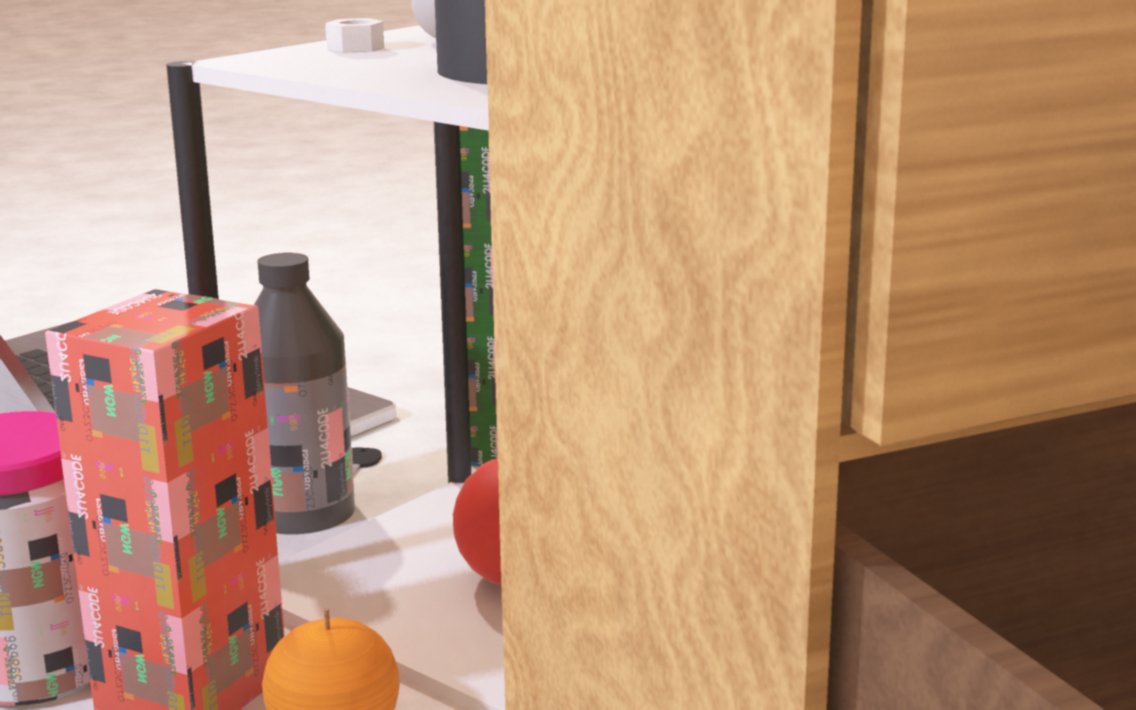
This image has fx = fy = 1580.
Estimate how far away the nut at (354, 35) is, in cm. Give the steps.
True size ≈ 2.9 cm
Endpoints: (327, 36), (383, 34)
Size in the image = sqrt((383 - 327)^2 + (36 - 34)^2) = 56 px
Depth = focal length * true size / size in the image = 1580 * 2.9 / 56 = 81.8 cm
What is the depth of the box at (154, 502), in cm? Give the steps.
True size ≈ 9.4 cm
Endpoints: (68, 509), (273, 493)
Size in the image = sqrt((273 - 68)^2 + (509 - 493)^2) = 206 px
Depth = focal length * true size / size in the image = 1580 * 9.4 / 206 = 72.1 cm
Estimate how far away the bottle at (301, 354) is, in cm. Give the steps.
True size ≈ 16.9 cm
Endpoints: (292, 252), (319, 531)
Size in the image = sqrt((319 - 292)^2 + (531 - 252)^2) = 280 px
Depth = focal length * true size / size in the image = 1580 * 16.9 / 280 = 95.4 cm
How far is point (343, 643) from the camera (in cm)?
71.6
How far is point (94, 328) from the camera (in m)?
0.703
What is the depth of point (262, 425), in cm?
75.0
